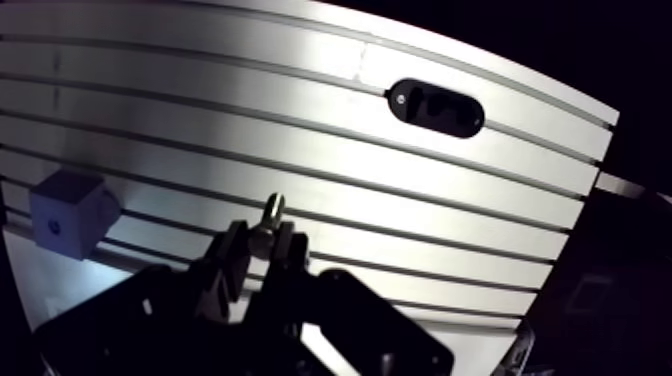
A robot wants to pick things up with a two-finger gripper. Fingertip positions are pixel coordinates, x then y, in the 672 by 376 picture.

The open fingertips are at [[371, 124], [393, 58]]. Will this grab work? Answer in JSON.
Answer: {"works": false, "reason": "slips"}

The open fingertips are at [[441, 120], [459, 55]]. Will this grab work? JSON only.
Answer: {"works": false, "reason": "finger_hits_object"}

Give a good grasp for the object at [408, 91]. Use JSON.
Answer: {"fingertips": [[410, 133], [477, 88]]}

